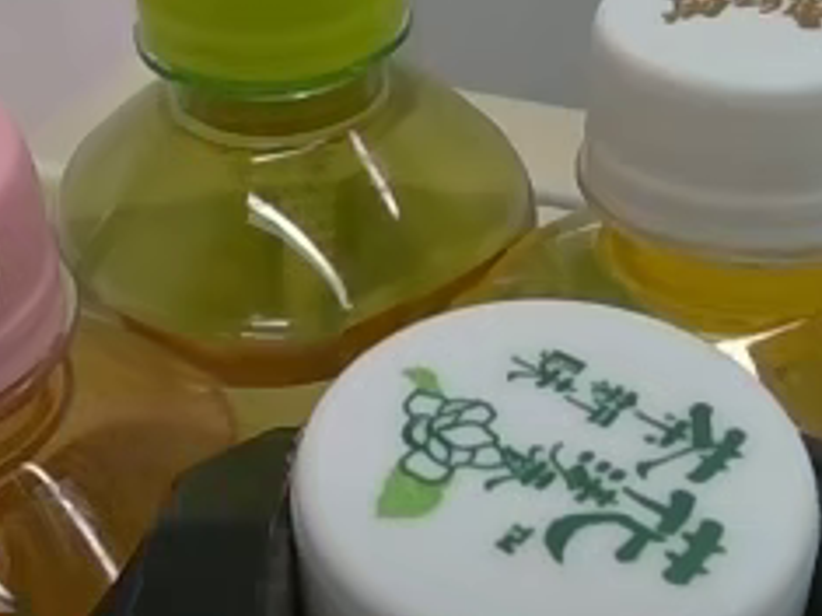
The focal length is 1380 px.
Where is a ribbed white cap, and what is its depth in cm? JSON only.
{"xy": [554, 505], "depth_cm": 7.9}
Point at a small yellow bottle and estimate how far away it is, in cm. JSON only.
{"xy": [757, 71], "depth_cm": 11.0}
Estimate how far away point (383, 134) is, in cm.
16.4
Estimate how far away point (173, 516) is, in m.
0.080
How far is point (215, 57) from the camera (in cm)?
14.8
